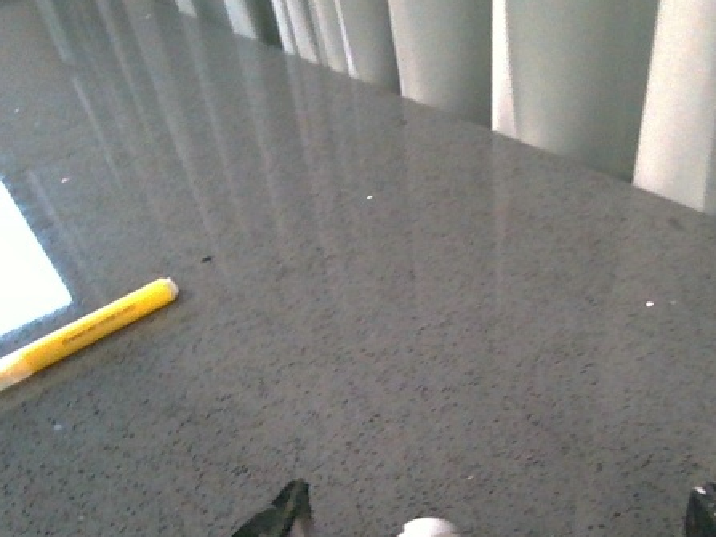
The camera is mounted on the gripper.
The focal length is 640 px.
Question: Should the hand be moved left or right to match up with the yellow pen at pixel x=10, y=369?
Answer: left

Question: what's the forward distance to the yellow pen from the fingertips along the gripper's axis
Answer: ~242 mm

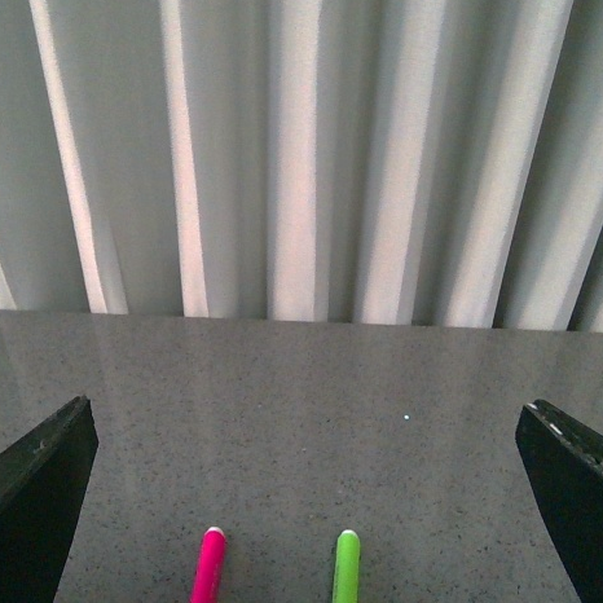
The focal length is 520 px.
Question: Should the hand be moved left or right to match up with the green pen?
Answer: right

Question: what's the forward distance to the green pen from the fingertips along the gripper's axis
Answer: ~147 mm

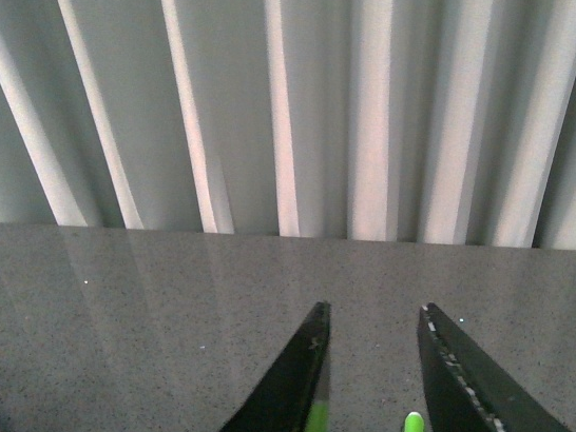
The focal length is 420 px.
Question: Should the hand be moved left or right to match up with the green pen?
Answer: right

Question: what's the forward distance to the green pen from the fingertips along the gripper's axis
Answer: ~148 mm

